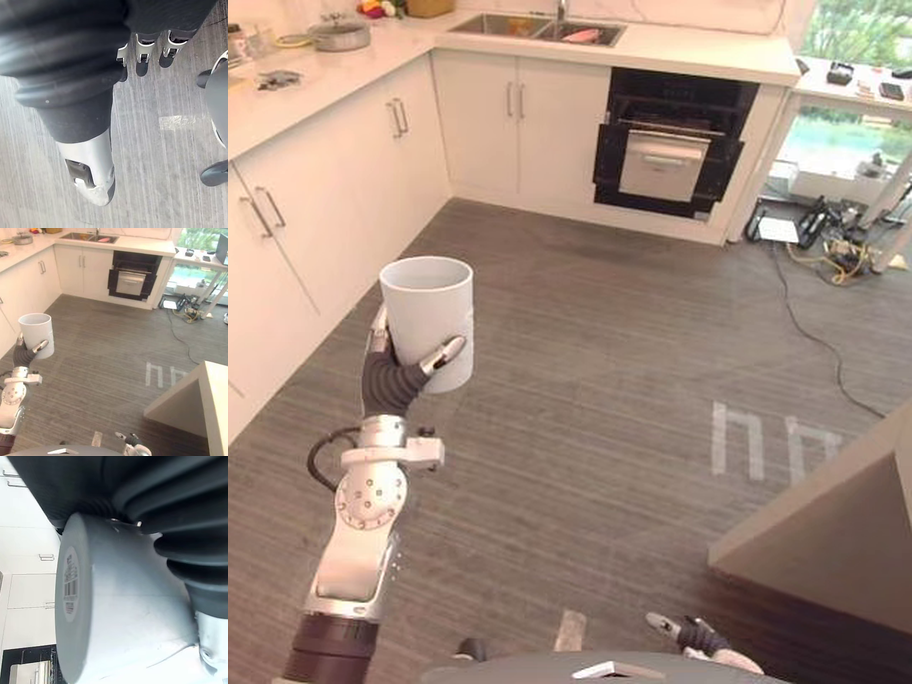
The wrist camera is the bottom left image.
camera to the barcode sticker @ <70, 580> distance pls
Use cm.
8.5
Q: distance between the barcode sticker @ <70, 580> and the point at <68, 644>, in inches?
1.3
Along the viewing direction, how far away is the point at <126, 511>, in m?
0.071
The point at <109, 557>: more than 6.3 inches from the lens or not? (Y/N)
N
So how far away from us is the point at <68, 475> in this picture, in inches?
2.7
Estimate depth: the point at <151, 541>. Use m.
0.078
